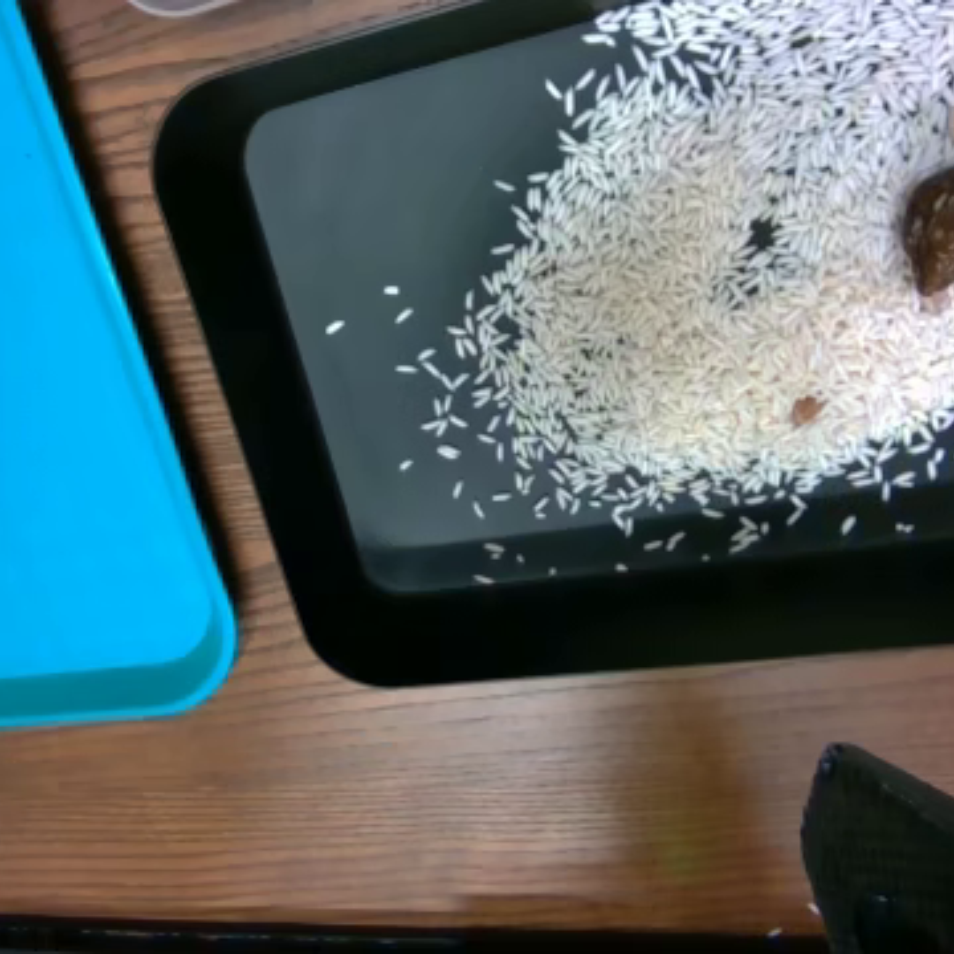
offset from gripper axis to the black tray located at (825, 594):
133 mm to the right / 73 mm down
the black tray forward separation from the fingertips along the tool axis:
154 mm
